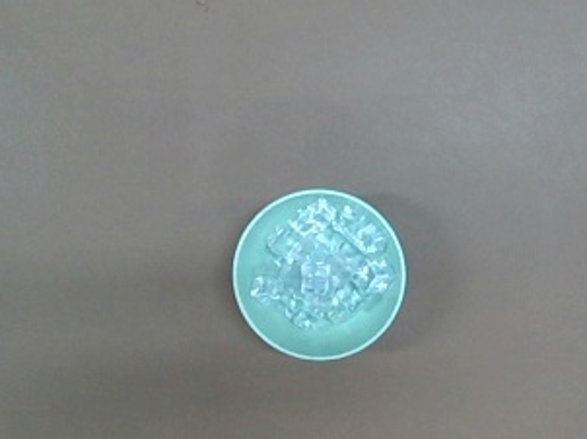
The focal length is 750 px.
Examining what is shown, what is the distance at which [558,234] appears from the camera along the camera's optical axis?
61.2 cm

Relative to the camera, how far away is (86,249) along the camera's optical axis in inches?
26.37

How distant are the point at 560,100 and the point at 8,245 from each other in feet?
1.579

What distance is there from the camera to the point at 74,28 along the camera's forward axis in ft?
2.157

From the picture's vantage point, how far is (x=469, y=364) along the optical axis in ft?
2.067

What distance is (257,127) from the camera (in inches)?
25.27

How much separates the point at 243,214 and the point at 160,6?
0.184m

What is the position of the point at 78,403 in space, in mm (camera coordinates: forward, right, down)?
(680, -182, 159)

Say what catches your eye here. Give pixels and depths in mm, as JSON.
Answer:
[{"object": "ice", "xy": [323, 267], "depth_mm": 613}]

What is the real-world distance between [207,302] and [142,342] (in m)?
0.066

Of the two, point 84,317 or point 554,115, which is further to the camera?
point 84,317

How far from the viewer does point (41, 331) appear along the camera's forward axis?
680 mm

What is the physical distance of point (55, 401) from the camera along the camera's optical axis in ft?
2.242

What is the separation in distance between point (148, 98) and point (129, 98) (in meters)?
0.016

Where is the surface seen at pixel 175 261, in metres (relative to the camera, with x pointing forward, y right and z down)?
(0.660, -0.097, 0.036)

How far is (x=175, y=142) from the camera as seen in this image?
653 millimetres

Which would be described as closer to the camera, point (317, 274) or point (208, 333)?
point (317, 274)
